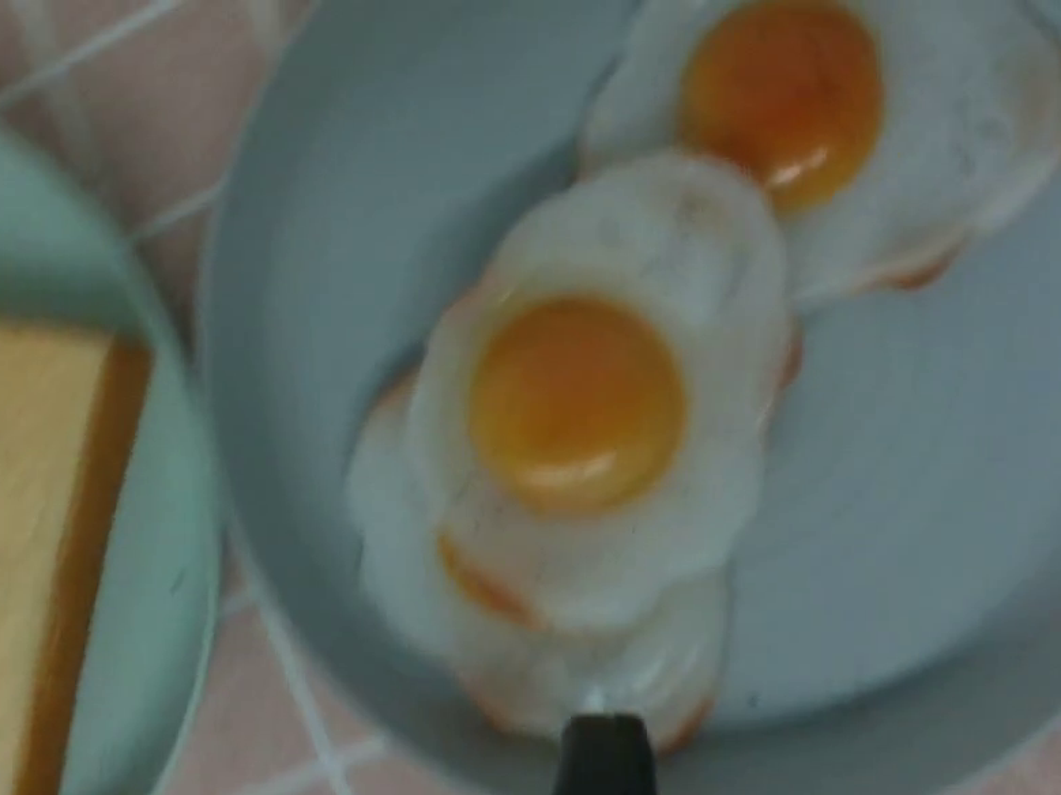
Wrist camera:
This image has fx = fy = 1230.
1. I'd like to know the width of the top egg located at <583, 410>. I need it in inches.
2.6 inches.
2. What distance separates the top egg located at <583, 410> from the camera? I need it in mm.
227 millimetres.
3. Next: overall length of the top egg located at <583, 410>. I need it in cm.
9.4 centimetres.
